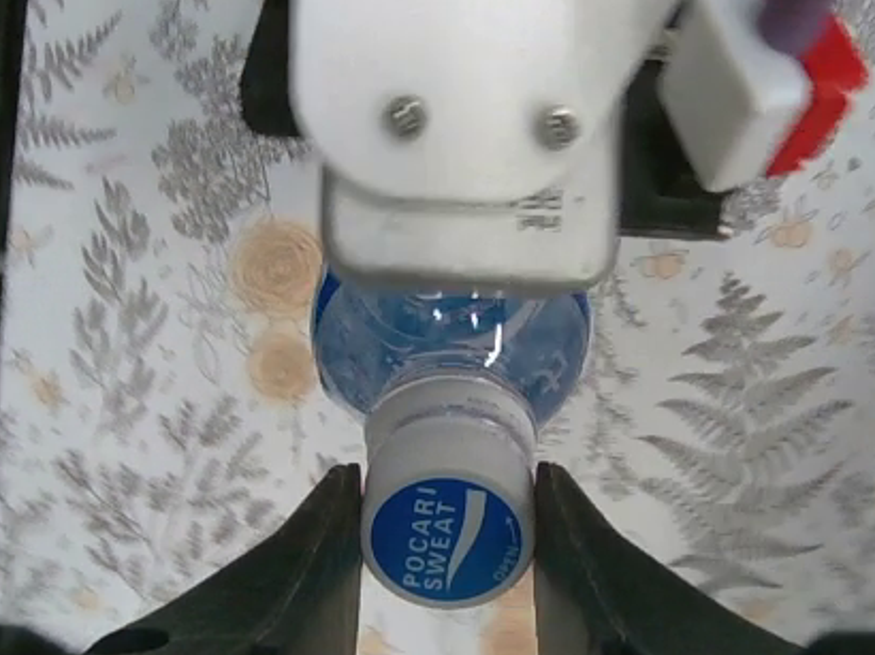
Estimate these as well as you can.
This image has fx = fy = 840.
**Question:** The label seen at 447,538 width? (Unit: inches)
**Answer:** around 0.9 inches

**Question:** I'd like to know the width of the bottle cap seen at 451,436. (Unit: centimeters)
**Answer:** around 2.6 centimeters

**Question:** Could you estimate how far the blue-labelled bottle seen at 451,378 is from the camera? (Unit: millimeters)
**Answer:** around 146 millimeters

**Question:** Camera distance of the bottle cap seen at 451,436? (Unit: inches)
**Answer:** around 5.2 inches

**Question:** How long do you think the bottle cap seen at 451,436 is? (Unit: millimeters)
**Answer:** around 39 millimeters

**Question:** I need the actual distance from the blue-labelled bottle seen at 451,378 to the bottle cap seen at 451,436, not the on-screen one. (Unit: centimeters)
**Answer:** around 1.7 centimeters

